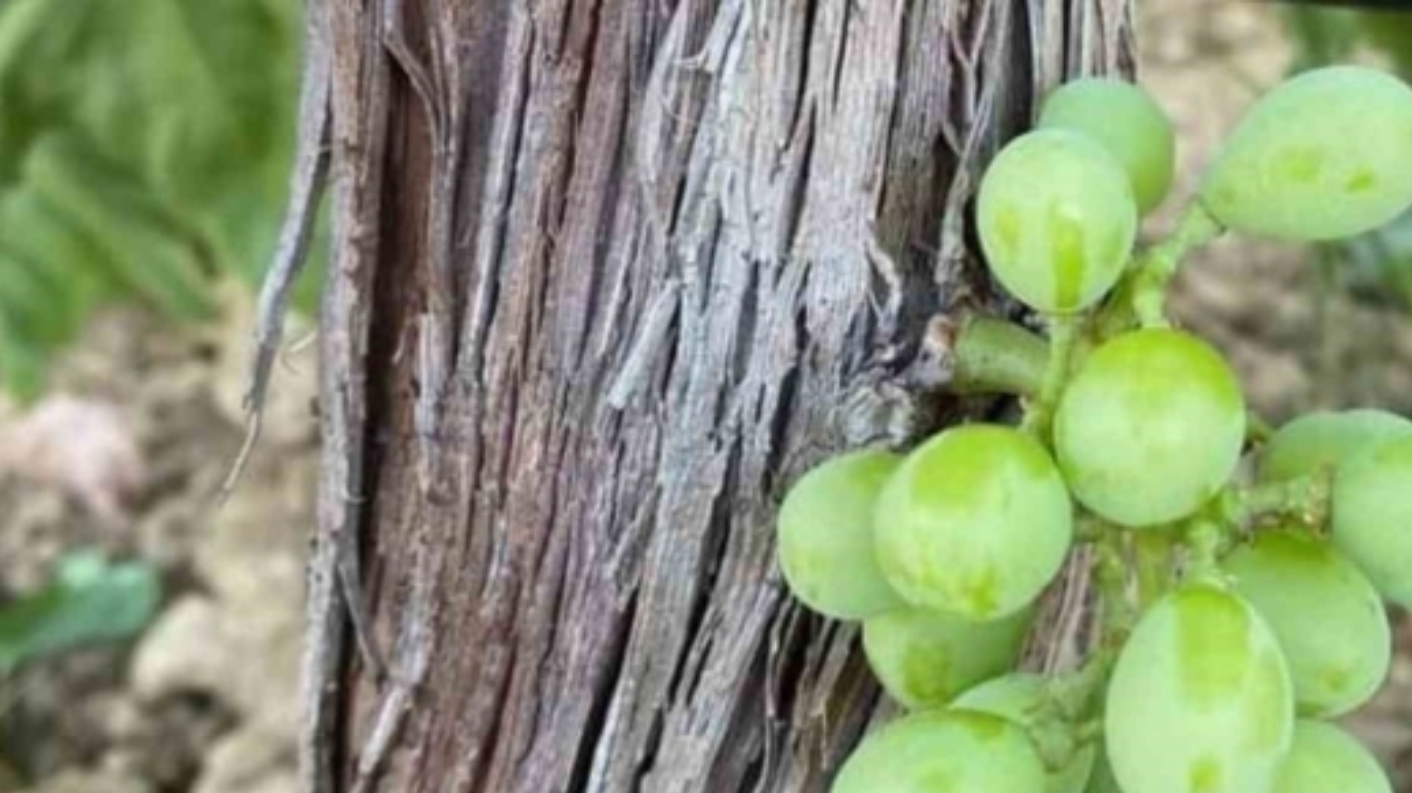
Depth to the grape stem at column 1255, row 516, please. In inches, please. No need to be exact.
approx. 12 inches
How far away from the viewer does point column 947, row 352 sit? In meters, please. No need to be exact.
approx. 0.32 meters
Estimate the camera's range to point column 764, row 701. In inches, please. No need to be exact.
approx. 14 inches
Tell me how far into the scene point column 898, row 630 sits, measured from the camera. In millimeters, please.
approx. 317 millimeters
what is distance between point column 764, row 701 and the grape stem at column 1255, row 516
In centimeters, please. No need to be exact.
approx. 6 centimeters
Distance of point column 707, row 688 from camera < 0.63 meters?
yes
